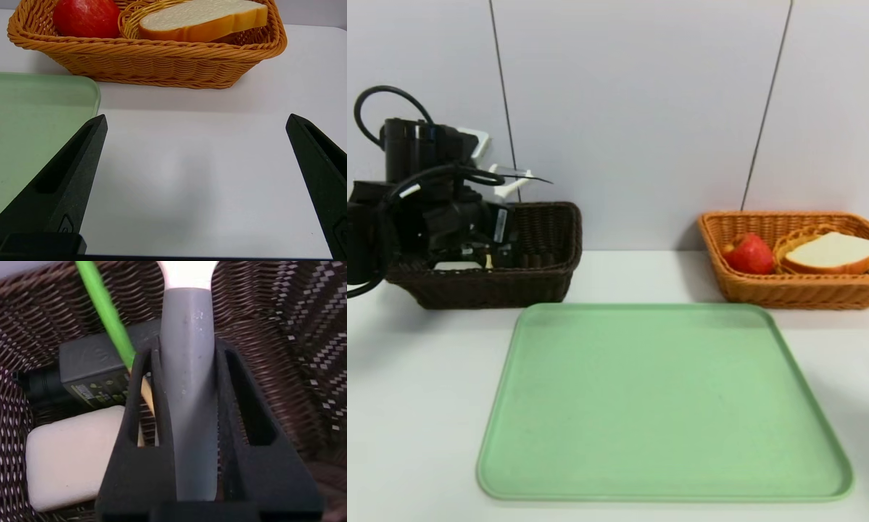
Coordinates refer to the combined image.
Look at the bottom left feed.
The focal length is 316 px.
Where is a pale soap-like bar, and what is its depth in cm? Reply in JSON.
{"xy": [70, 456], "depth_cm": 24.4}
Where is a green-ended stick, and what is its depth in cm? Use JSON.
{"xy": [104, 305], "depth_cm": 20.0}
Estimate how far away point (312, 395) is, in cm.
24.8
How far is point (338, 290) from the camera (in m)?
0.208
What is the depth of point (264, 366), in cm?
26.6
